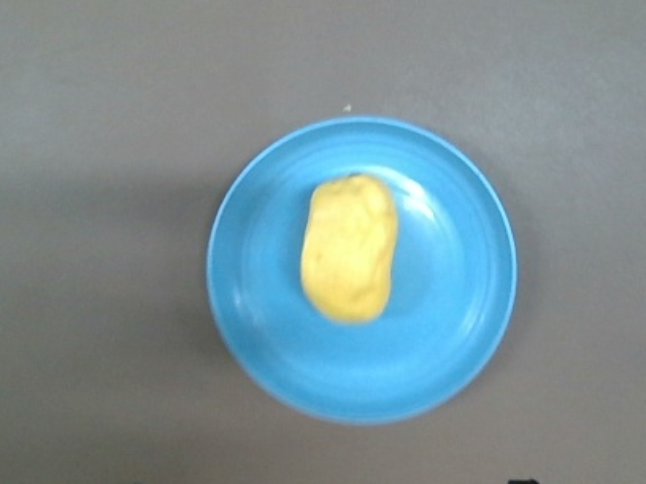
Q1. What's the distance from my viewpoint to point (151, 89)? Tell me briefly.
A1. Point (151, 89) appears at a camera distance of 41.4 cm.

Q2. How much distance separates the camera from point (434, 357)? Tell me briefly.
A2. The camera sees point (434, 357) at a depth of 40.2 cm.

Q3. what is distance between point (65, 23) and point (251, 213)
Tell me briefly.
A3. Taking depth into account, point (65, 23) and point (251, 213) are 17.1 cm apart.

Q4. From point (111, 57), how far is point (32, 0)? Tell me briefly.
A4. Point (111, 57) and point (32, 0) are 6.2 cm apart.

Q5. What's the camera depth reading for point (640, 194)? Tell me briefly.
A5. Seen from the camera, point (640, 194) lies at a depth of 38.3 cm.

